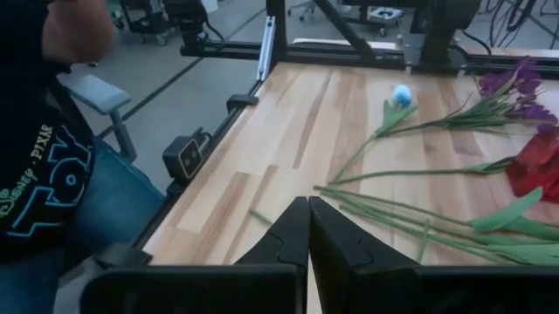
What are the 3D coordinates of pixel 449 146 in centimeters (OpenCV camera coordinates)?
(26.1, -2.0, 43.6)

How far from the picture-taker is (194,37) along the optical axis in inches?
29.26

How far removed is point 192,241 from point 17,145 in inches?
15.11

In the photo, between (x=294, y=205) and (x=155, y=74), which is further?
(x=155, y=74)

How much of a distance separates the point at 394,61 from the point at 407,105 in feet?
0.57

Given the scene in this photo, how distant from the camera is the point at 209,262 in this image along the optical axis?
0.31 m

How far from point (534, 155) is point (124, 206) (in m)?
0.76

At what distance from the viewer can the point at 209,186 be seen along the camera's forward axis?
0.40 metres

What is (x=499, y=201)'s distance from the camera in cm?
35.0

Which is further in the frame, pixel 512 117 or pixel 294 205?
pixel 512 117

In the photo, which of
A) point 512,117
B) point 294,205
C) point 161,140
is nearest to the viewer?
point 294,205

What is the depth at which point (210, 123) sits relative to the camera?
6.734 feet

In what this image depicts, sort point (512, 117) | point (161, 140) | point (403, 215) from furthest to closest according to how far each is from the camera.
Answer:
1. point (161, 140)
2. point (512, 117)
3. point (403, 215)

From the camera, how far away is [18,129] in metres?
0.47

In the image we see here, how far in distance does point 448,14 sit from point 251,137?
1.492ft

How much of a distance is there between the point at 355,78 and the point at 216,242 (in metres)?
0.48

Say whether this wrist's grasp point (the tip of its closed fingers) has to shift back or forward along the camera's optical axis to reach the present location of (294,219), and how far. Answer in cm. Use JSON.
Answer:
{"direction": "back", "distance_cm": 2.6}

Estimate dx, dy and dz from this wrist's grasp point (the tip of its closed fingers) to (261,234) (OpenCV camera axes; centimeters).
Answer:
(-3.3, 7.0, 22.3)

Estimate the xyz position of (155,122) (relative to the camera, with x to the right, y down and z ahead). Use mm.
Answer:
(-942, -272, 2122)

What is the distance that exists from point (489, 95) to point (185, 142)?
517 mm

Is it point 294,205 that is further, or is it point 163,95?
point 163,95

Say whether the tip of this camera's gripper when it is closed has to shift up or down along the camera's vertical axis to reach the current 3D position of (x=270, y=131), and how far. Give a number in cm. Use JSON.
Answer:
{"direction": "up", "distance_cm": 6.6}

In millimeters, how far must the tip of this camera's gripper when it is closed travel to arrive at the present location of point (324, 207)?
16

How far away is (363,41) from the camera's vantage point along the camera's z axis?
63.4 centimetres

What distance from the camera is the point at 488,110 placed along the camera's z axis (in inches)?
18.93

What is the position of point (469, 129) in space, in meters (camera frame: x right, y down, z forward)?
(0.313, -0.048, 0.466)

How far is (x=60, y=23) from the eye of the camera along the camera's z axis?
16.65 inches
